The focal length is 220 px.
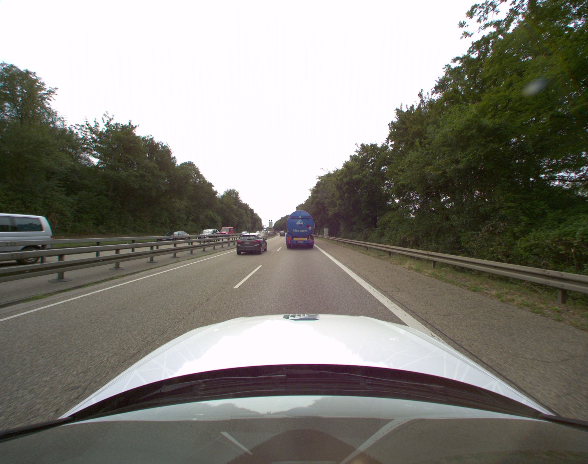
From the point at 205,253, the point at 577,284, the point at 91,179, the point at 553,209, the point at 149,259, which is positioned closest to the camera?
the point at 577,284

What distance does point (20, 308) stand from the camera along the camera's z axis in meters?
4.45

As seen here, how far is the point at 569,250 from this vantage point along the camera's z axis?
20.9 feet

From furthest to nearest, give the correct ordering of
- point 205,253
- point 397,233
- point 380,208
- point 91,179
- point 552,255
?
1. point 91,179
2. point 380,208
3. point 397,233
4. point 205,253
5. point 552,255

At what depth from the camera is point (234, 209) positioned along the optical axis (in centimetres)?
7718

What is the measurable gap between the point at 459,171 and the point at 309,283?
869 cm

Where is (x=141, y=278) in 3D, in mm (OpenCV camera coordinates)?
(-5232, 1571, 7345)

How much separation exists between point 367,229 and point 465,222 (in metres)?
14.3

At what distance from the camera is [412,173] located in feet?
40.7

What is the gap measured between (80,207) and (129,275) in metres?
25.0

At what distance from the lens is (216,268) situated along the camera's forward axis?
9.40m

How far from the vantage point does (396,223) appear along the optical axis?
1878 centimetres

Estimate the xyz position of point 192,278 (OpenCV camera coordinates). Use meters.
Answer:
(-3.55, 1.58, 7.41)

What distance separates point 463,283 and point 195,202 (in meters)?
55.9

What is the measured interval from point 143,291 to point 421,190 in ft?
44.5

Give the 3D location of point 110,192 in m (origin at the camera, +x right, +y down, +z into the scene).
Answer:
(-24.45, -4.87, 28.66)

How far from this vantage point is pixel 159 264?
1042cm

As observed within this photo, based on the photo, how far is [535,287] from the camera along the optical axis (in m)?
6.66

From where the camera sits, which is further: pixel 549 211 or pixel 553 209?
pixel 553 209

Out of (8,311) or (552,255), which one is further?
(552,255)

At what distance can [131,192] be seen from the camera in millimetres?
33222

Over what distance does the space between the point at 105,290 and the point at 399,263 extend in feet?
34.3

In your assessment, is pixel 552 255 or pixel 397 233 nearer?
pixel 552 255
